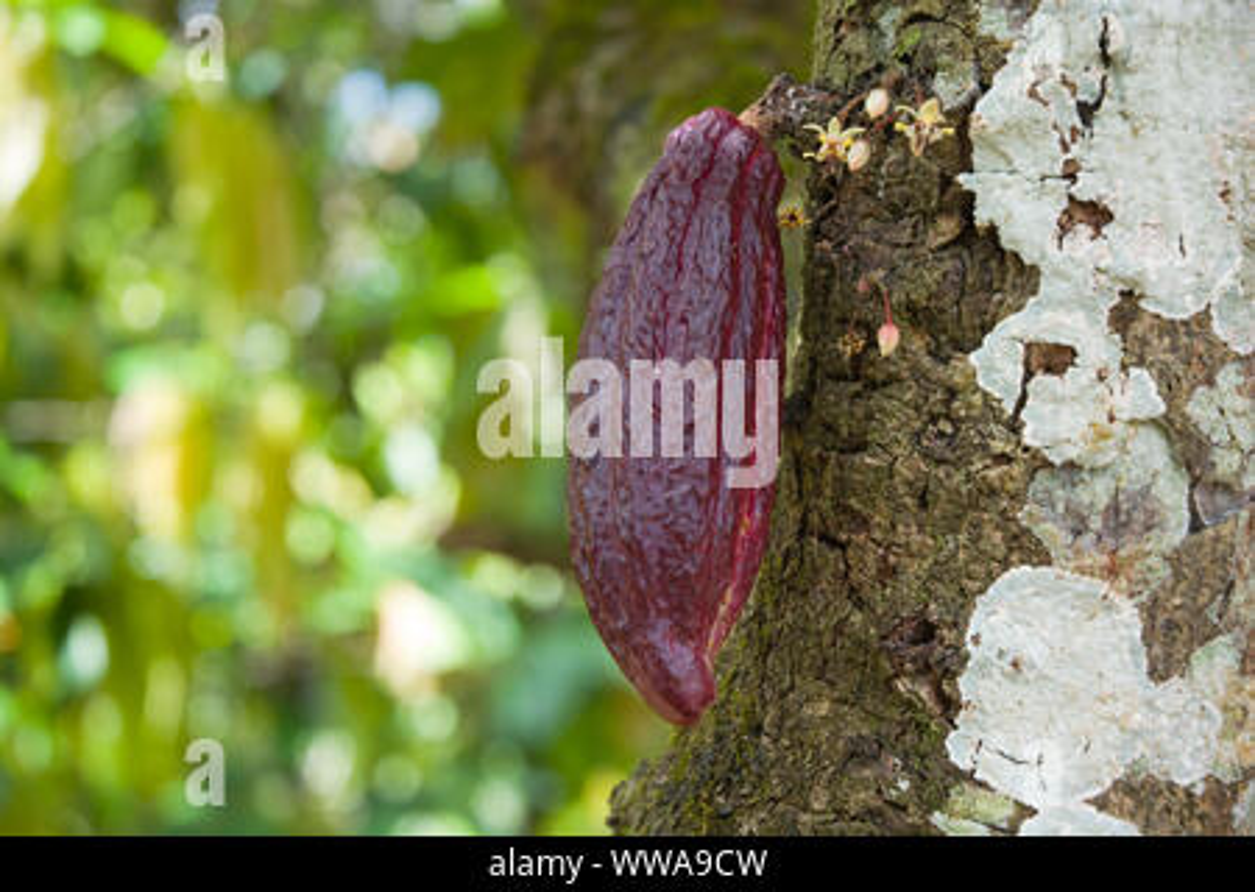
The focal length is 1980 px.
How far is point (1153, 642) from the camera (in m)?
0.56
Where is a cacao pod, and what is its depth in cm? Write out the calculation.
Location: (684, 505)
Endpoints: (656, 706), (712, 110)
Apparent size = sqrt((712 - 656)^2 + (706 - 110)^2) = 599 px
Real size ≈ 17.3 cm
Depth = focal length * real size / apparent size = 1980 * 17.3 / 599 = 57.2 cm
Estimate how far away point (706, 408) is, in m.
0.57
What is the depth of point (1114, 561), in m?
0.56
